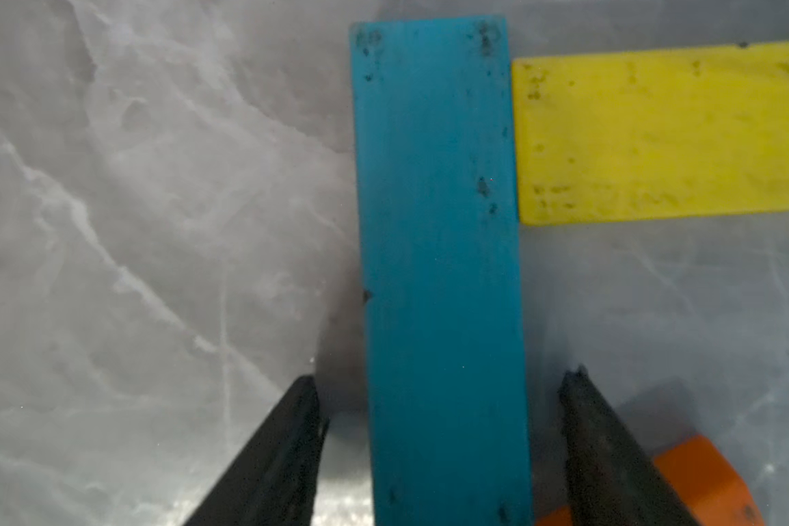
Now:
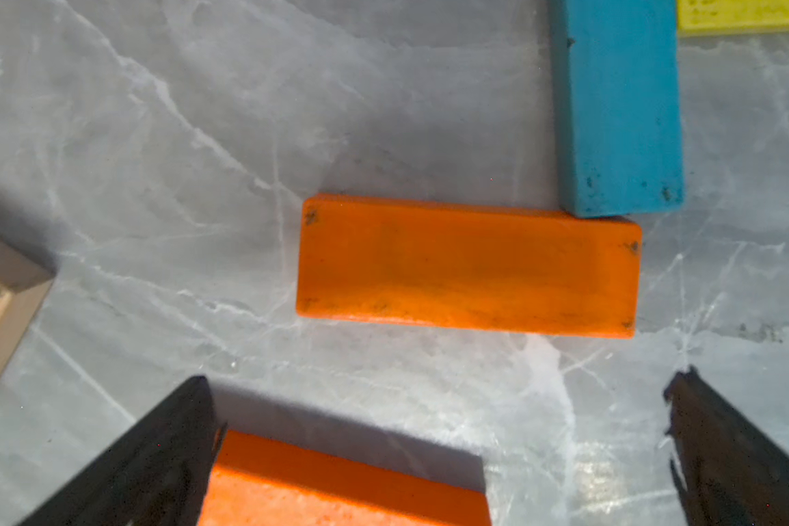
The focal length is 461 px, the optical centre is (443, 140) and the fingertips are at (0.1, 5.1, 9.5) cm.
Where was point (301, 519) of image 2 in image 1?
out of view
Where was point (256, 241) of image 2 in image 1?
[193, 420]
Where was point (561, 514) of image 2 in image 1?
out of view
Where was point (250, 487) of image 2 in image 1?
out of view
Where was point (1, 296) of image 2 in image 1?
out of view
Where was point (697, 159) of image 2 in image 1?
out of view
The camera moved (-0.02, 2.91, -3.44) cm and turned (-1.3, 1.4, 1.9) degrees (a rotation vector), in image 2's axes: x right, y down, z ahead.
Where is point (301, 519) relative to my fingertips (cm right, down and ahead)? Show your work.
Match in image 1: out of view, so can't triangulate
Depth ≈ 12.3 cm
Right of the camera ≈ -3.8 cm
Down from the camera ≈ 9.5 cm
From the fingertips = (right, down, depth) - fingertips = (-3.8, 9.5, 12.3) - (0.1, 5.1, 9.5) = (-3.9, 4.4, 2.8) cm
Between the fingers? no
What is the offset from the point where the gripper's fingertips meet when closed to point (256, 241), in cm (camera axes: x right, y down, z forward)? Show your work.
Match in image 1: (193, 420)
Lens distortion: small
With the camera's turn undone = (193, 420) rotated by (1.3, -1.4, -1.9) degrees = (191, 418)
Disparity in y = 418 - 241 = 177 px
Pixels from centre = 418 - 140 = 278 px
Depth = (focal length * move down - pixels from centre * move ahead) / disparity = (461 * 2.91 - 278 * (-3.44)) / 177 = (1341.51 - (-956.32)) / 177 = 2297.83 / 177 = 13.0 cm
Right of the camera ≈ -5.3 cm
Down from the camera ≈ 2.7 cm
From the fingertips = (right, down, depth) - fingertips = (-5.3, 2.7, 13.0) - (0.1, 5.1, 9.5) = (-5.4, -2.4, 3.5) cm
Between the fingers? no
